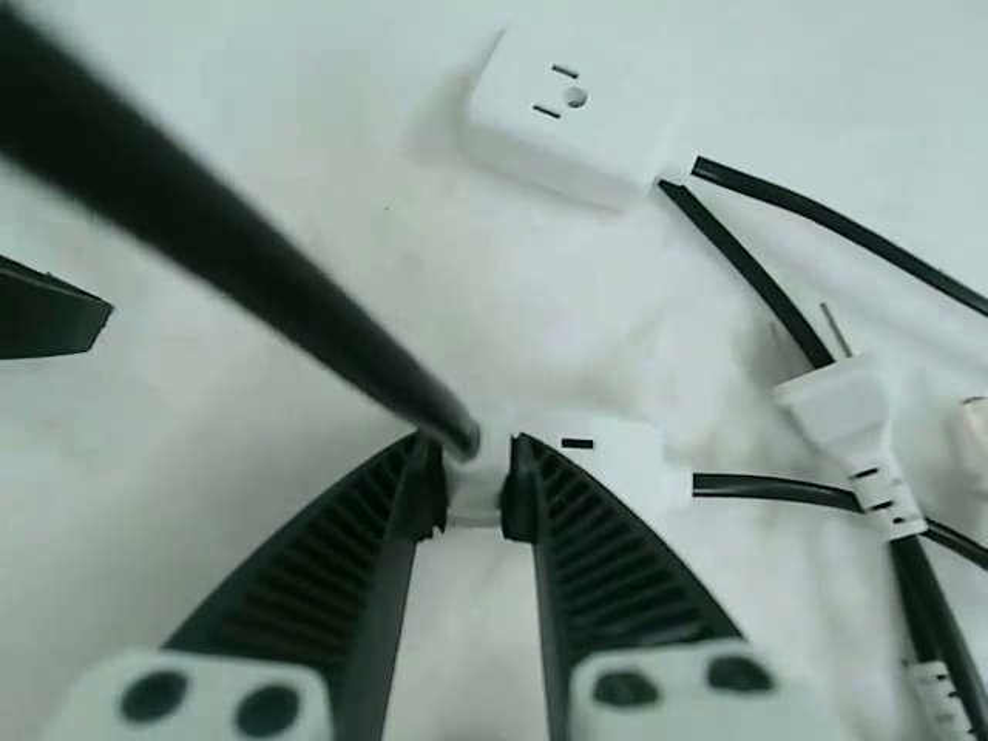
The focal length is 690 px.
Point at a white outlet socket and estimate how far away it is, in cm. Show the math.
Location: (567, 115)
Opposite edges: (475, 85), (673, 141)
Size in pixels = sqrt((673 - 475)^2 + (141 - 85)^2) = 206 px
True size: about 4.7 cm
Depth = focal length * true size / size in pixels = 690 * 4.7 / 206 = 15.7 cm
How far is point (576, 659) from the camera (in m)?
0.081
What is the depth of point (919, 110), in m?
0.181
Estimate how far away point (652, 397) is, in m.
0.161
